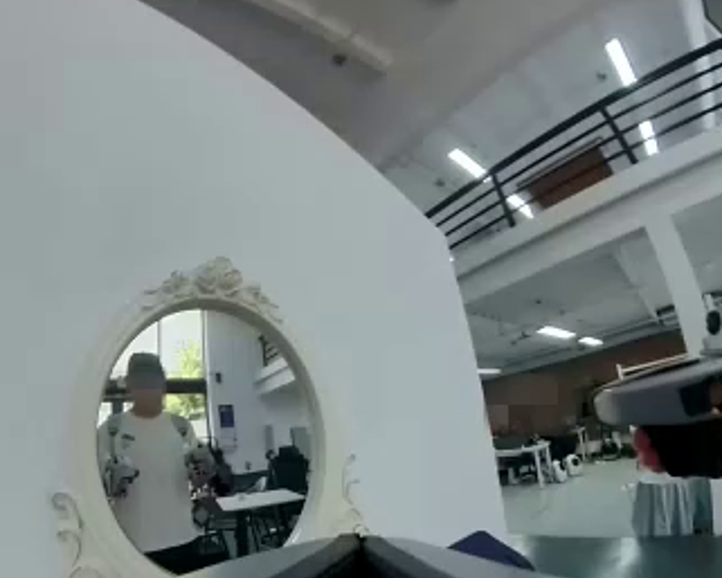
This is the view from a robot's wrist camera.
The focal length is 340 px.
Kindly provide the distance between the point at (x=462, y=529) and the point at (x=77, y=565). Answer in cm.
102.2 cm

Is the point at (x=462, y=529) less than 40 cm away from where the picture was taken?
no

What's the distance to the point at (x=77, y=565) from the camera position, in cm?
30.9 cm

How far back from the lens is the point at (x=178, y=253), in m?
0.666 m

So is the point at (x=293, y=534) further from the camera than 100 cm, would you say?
no

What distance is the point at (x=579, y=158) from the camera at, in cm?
302.6 cm

